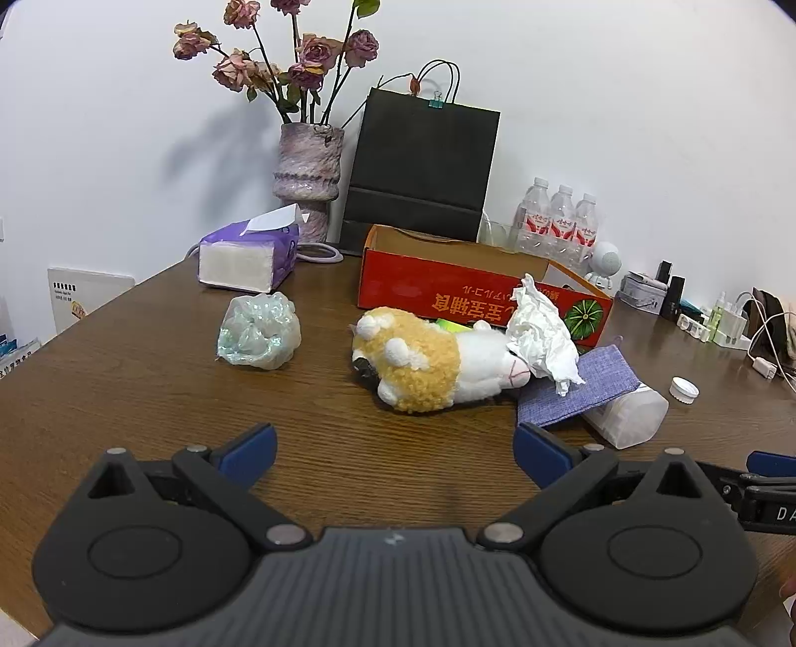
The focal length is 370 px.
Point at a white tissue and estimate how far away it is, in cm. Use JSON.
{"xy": [537, 333], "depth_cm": 27.4}
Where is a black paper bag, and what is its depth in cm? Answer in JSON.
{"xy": [424, 160], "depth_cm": 64.0}
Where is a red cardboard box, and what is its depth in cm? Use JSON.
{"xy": [432, 277], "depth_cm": 42.1}
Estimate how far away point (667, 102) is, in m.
0.632
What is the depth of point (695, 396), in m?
0.342
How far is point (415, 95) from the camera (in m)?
0.623
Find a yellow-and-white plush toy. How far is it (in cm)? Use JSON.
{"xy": [427, 367], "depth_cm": 24.2}
